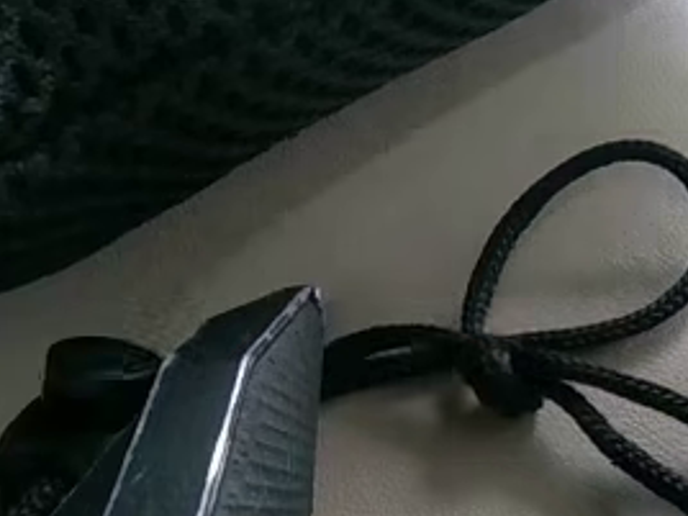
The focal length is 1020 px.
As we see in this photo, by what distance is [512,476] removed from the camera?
3.92 inches

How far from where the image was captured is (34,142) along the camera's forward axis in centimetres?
9.6

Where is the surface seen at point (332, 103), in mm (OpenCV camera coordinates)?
(-1, -18, 121)

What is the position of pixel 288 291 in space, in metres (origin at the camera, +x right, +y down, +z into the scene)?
(-0.005, 0.003, 0.093)

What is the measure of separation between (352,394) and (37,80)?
0.044 m

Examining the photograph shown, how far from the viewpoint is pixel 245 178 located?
5.00 inches

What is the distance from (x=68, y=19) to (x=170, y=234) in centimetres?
3.3

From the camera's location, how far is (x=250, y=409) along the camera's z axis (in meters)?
0.073

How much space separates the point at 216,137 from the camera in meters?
0.110

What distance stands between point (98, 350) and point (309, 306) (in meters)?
0.021

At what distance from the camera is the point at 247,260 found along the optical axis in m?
0.119

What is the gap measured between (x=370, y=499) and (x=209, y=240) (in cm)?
3.8

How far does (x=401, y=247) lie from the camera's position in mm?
116

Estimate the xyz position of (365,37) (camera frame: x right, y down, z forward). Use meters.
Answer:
(0.003, -0.025, 0.115)

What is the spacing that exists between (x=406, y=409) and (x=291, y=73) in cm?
3.8

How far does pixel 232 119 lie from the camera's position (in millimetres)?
110

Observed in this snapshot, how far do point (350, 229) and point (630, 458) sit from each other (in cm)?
4.3

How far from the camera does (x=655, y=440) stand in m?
0.097
